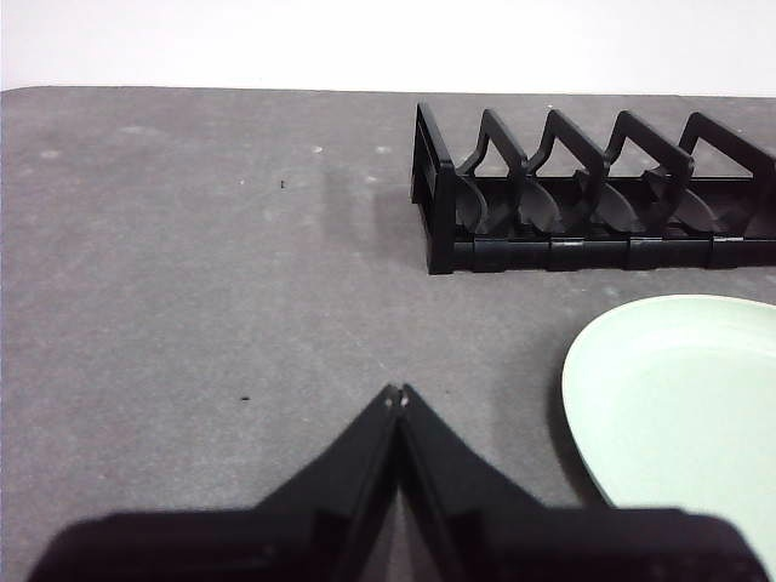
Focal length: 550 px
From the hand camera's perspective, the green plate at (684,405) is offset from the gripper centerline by 78 mm down.
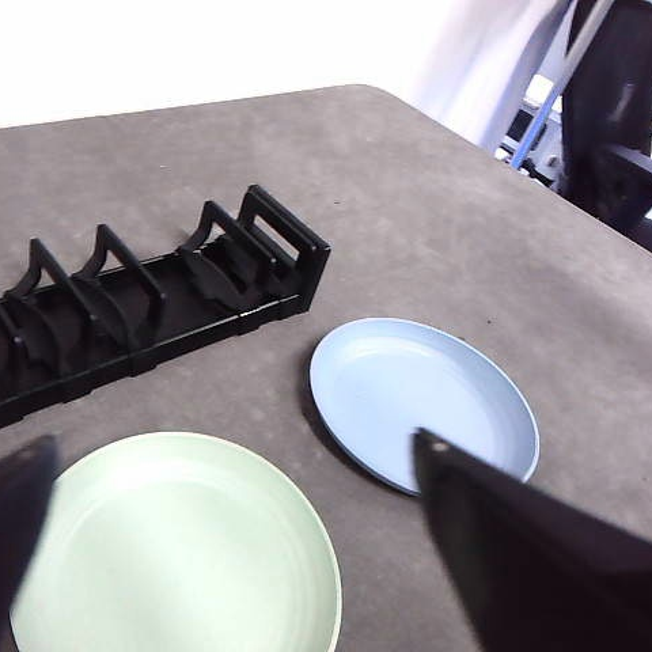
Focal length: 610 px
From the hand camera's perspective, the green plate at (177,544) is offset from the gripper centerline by 208 mm down.
